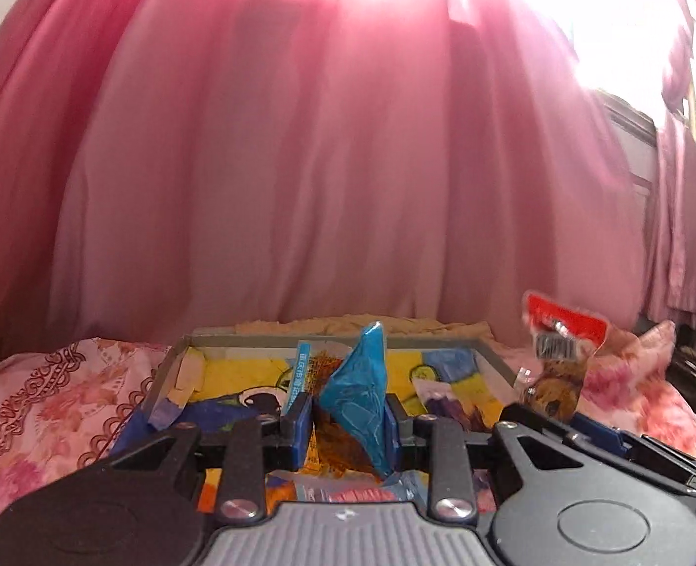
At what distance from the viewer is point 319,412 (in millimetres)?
131

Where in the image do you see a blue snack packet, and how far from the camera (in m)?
[359, 396], 0.131 m

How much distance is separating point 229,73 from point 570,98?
18.49 inches

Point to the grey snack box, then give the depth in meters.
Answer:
[255, 339], 0.399 meters

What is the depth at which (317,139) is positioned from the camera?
469 mm

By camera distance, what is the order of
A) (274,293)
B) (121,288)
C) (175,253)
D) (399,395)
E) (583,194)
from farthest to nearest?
(274,293) → (175,253) → (121,288) → (583,194) → (399,395)

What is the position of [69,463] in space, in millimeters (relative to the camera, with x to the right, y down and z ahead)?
(-218, 133, 196)

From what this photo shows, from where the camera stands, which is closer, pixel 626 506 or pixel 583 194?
pixel 626 506

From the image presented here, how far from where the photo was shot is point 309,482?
0.22m

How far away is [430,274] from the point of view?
1.807 ft

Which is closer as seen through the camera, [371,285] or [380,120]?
[380,120]

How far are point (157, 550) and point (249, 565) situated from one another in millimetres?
16

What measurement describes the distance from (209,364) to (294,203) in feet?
0.82

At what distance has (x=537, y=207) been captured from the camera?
0.46m

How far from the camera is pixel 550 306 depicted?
187mm

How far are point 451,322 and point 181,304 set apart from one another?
43.5 cm

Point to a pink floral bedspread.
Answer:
[38,416]

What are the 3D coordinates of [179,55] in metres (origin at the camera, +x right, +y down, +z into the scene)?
(-0.214, -0.299, 0.368)

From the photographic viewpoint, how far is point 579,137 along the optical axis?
37.8 centimetres

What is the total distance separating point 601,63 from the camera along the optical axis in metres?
0.58
